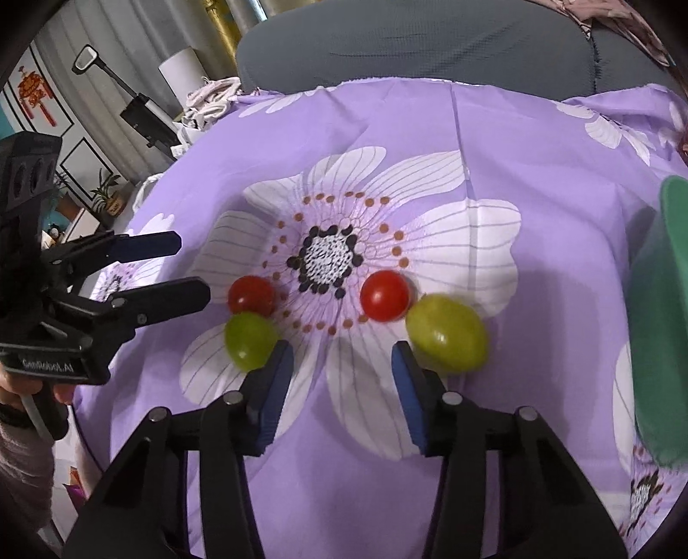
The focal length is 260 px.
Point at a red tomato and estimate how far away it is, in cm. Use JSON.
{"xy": [385, 293], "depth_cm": 13.8}
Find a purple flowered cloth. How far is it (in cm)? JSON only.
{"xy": [510, 202], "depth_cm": 13.4}
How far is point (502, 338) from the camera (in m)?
0.121
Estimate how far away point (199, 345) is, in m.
0.156
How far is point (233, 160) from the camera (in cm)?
30.3
